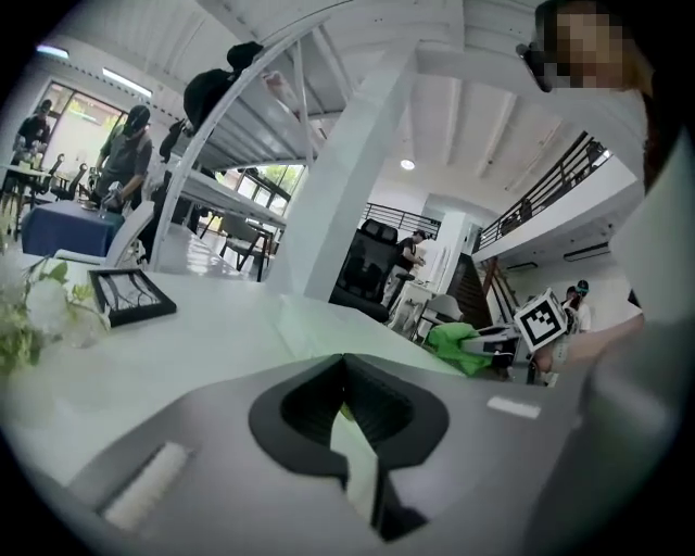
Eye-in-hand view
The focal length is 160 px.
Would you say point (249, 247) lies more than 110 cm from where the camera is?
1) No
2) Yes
2
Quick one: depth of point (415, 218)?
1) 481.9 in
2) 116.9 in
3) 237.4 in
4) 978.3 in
3
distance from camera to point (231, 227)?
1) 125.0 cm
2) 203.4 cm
1
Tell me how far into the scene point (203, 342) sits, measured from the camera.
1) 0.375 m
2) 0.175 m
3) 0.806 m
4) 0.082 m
2
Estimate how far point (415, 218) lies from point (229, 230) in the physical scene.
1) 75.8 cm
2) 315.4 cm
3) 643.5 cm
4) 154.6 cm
3
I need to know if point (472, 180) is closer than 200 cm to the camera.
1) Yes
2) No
2
